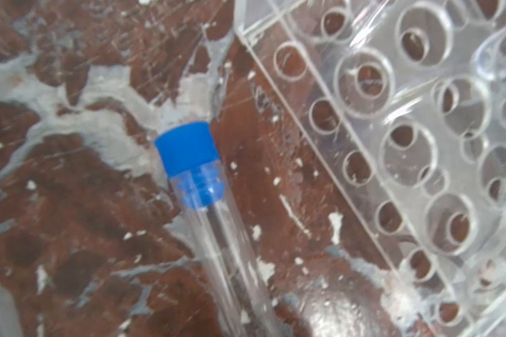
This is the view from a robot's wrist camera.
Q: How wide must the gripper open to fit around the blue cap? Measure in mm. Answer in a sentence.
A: I'd estimate 16 mm.
